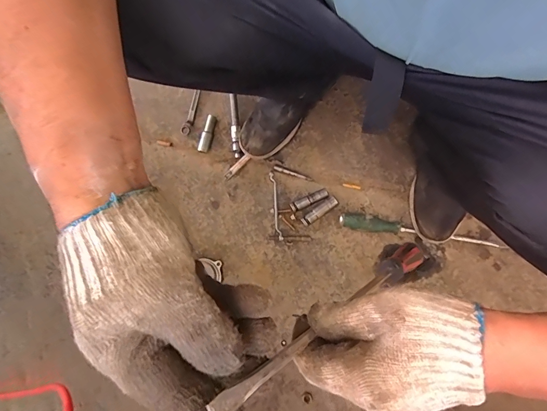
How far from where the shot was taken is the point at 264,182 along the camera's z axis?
0.677 m

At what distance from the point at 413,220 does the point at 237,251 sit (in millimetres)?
335

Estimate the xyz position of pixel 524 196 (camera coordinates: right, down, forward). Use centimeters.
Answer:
(19.8, -0.7, 24.8)

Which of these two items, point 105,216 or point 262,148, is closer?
point 105,216

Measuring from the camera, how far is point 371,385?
205 millimetres

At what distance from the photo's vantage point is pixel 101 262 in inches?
7.15

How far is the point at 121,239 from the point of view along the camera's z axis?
0.184 m

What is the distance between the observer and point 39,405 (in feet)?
2.083

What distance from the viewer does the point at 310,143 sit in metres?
0.658

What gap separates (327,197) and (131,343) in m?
0.498

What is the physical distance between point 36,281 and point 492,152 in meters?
0.790

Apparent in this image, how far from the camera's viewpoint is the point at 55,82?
186 mm

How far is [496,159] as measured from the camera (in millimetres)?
279

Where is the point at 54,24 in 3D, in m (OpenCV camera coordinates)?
(-0.118, -0.098, 0.185)

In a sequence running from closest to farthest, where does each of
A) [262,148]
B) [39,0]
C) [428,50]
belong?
[39,0], [428,50], [262,148]

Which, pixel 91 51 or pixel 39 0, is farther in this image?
pixel 91 51

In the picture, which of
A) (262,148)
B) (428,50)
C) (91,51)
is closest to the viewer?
(91,51)

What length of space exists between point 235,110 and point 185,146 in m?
0.134

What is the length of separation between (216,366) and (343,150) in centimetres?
52.2

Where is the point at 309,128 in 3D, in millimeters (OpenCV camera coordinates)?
(73, -157, 666)

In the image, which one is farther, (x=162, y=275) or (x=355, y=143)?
(x=355, y=143)

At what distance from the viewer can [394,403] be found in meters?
0.202

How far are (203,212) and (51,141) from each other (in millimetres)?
490
